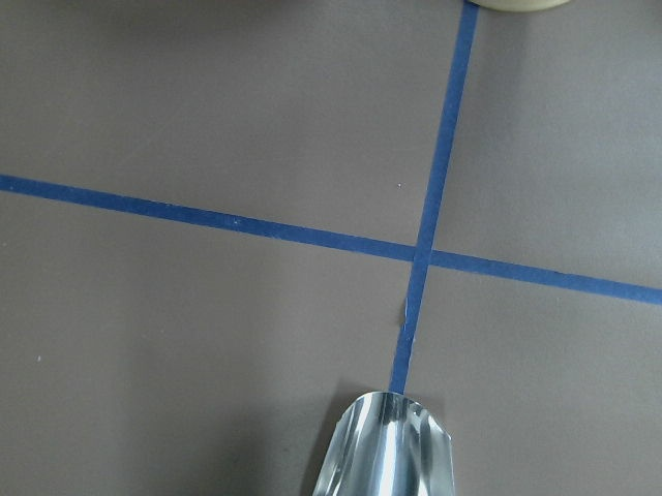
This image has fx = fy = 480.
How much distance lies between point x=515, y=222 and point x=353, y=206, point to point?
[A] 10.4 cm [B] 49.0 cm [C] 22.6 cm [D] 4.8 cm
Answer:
[A] 10.4 cm
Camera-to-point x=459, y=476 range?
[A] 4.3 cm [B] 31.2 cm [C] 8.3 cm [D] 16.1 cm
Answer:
[B] 31.2 cm
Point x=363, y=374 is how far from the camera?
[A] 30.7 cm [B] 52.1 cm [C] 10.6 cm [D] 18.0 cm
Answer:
[A] 30.7 cm
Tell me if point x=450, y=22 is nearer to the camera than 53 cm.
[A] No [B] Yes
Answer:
[B] Yes
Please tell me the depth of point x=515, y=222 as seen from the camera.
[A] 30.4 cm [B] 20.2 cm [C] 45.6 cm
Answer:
[A] 30.4 cm
